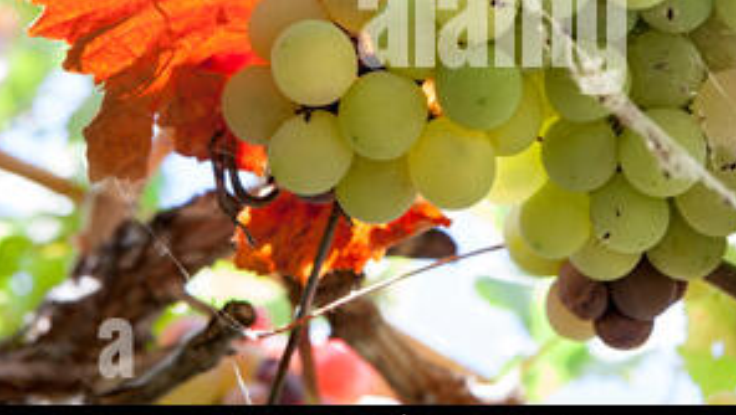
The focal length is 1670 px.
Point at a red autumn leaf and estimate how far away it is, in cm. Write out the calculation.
Pixel: (304, 232)
Edge pixels: (237, 244), (448, 222)
Apparent span = √((448 − 237)² + (244 − 222)²) = 212 px
Physical span ≈ 4.3 cm
Depth = focal length × physical span ÷ apparent span = 1670 × 4.3 ÷ 212 = 33.9 cm
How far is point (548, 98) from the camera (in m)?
0.307
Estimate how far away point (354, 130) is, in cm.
29.4
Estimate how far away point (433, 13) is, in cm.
29.1
